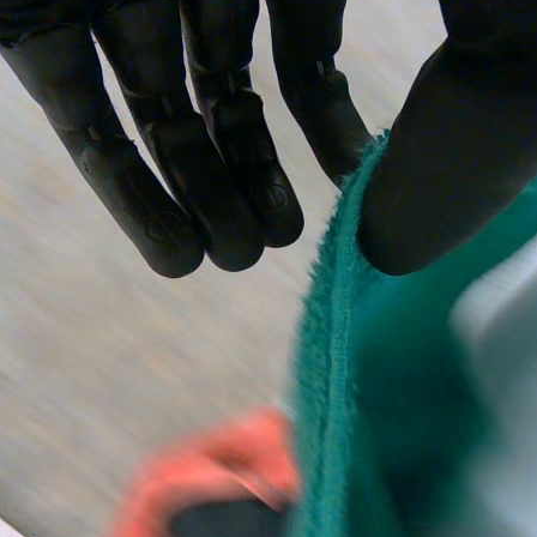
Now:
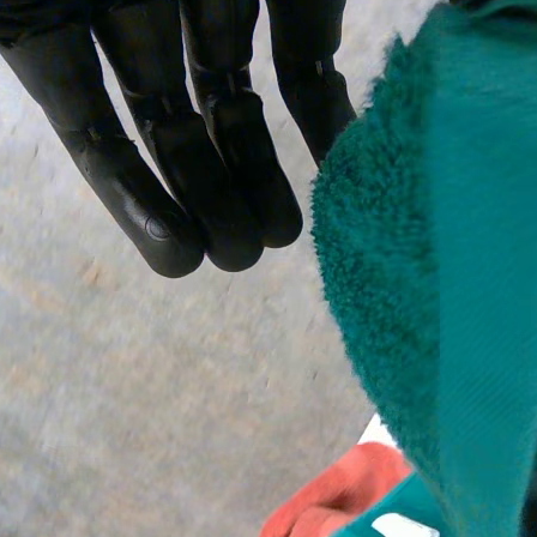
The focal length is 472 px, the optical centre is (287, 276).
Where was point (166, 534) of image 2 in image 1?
[57, 451]
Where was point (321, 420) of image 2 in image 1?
[240, 380]
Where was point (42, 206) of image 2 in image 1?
[7, 94]
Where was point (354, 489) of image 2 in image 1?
[244, 448]
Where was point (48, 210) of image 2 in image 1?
[13, 99]
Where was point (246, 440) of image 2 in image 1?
[160, 381]
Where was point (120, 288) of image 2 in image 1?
[69, 198]
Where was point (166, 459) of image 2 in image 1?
[75, 379]
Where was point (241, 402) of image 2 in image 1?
[164, 342]
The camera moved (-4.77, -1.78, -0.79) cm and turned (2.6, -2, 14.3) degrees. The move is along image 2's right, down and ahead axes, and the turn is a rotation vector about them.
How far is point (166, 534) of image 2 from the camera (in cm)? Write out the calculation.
Match in image 1: (57, 451)
Lens distortion: small
Without the rotation = (57, 451) rotated by (-2.6, 2, -14.3) degrees = (125, 523)
Shift in x = 125 - 166 = -41 px
Pixels from centre = 125 - 287 = -162 px
Depth = (focal length × move right - pixels from centre × move ahead) / shift = (472 × (-4.77) - (-162) × (-0.79)) / (-41) = (-2251.44 - 127.98) / (-41) = -2379.42 / (-41) = 58.0 cm
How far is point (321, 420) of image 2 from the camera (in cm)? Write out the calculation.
Match in image 1: (240, 380)
Lens distortion: small
Without the rotation = (240, 380) rotated by (-2.6, 2, -14.3) degrees = (286, 409)
Shift in x = 286 - 321 = -35 px
Pixels from centre = 286 - 287 = -1 px
Depth = (focal length × move right - pixels from centre × move ahead) / shift = (472 × (-4.77) - (-1) × (-0.79)) / (-35) = (-2251.44 - 0.79) / (-35) = -2252.23 / (-35) = 64.3 cm
